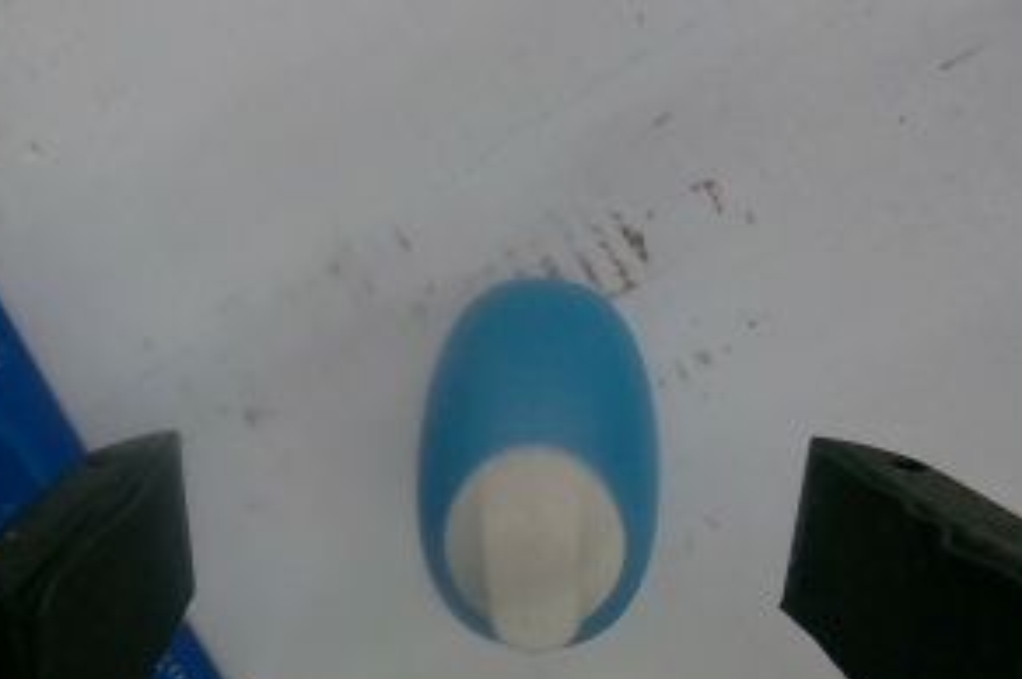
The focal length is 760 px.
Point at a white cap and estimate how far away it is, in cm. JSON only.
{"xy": [537, 533], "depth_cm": 13.2}
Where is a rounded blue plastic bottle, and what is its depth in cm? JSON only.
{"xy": [540, 418], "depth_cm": 15.3}
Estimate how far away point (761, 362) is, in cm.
30.5
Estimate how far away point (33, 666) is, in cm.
6.4
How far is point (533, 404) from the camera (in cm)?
15.5
